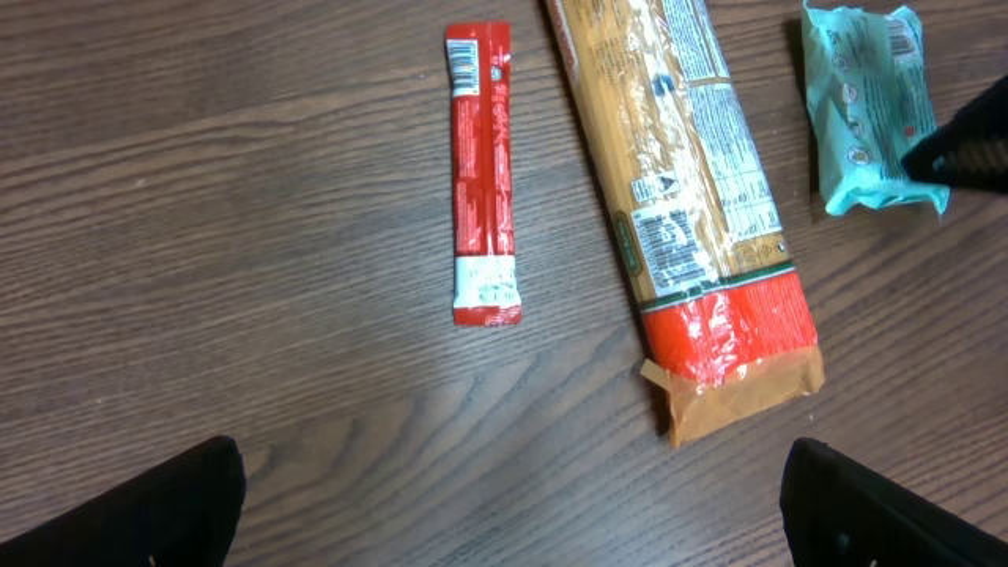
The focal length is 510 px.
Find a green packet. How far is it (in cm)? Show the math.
Pixel: (867, 88)
Edge pixels: (812, 118), (929, 99)
Size in the image = sqrt((929 - 812)^2 + (118 - 99)^2) = 119 px
True size ≈ 6.7 cm
Distance from the camera = focal length * true size / size in the image = 510 * 6.7 / 119 = 28.7 cm
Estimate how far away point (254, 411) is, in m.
0.235
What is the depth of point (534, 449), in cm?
25.2
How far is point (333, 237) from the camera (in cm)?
24.9
